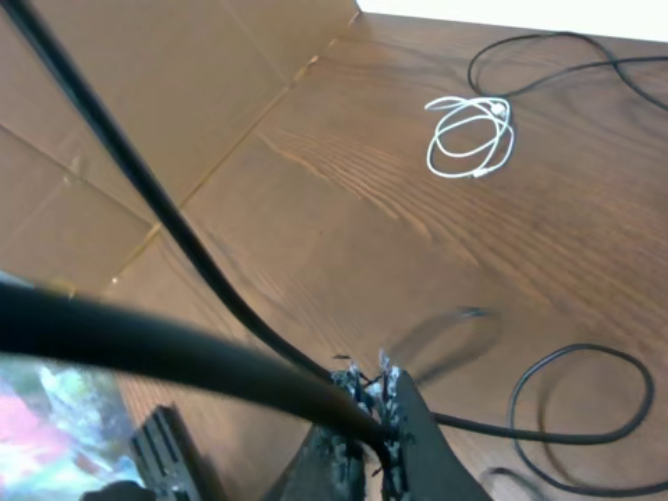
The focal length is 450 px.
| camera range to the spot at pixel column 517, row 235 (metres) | 0.480 |
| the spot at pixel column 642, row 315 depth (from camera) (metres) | 0.377 |
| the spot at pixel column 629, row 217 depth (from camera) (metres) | 0.424 |
